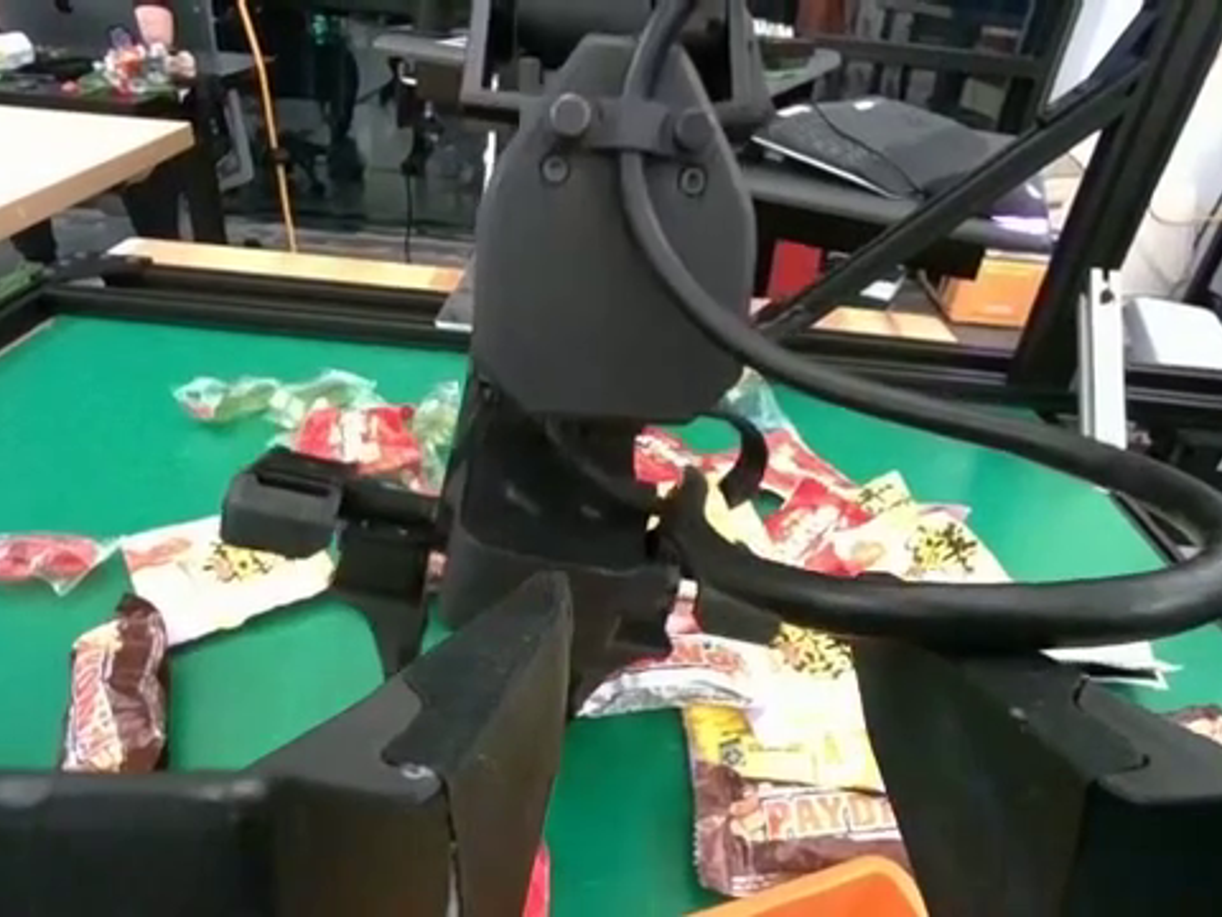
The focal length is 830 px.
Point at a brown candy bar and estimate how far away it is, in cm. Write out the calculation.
Position in the image: (118, 663)
Edge pixels: (72, 685), (166, 685)
Apparent size = 166 - 72 = 94 px
True size: about 3.3 cm
Depth = focal length * true size / apparent size = 830 * 3.3 / 94 = 29.1 cm
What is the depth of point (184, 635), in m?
0.342
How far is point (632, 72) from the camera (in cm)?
16.5
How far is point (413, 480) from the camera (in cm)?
43.6
